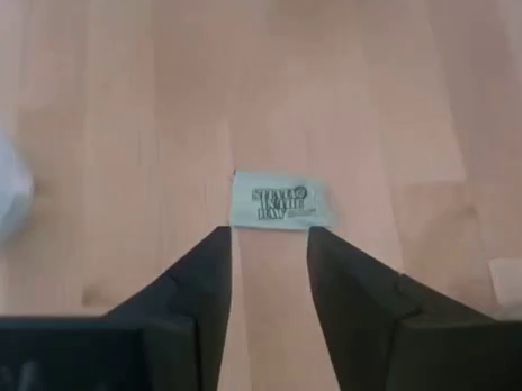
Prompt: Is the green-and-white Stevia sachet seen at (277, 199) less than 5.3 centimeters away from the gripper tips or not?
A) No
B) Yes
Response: A)

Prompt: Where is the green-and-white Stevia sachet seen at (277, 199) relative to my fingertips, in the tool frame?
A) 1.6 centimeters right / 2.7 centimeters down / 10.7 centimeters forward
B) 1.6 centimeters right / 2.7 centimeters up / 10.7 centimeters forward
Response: A)

